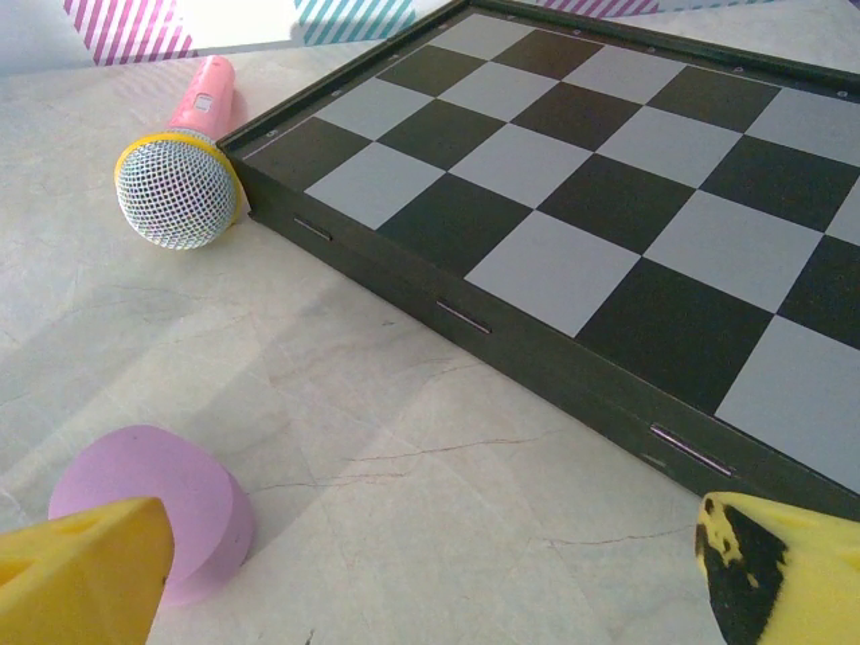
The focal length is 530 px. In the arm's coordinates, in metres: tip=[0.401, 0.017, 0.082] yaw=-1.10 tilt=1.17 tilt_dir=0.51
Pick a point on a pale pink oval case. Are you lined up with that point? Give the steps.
Pale pink oval case: at (139, 460)
Spot straight below the gripper: (453, 614)
Offset right in the image ~ -0.091 m
Offset up in the image ~ 0.036 m
Image right, in the arm's axes = (cos(yaw), sin(yaw)) = (cos(-1.10), sin(-1.10)) = (0.454, -0.891)
Image up, in the arm's axes = (-sin(yaw), cos(yaw)) = (0.891, 0.454)
Move = offset right * image right + offset up * image up = -0.091 * (0.454, -0.891) + 0.036 * (0.891, 0.454) = (-0.009, 0.097) m
New position = tip + move = (0.401, 0.017) + (-0.009, 0.097) = (0.392, 0.114) m
Distance to move = sqrt((-0.009)**2 + 0.097**2) = 0.097 m
Lined up (within 0.02 m)? 0.097 >= 0.02, so no
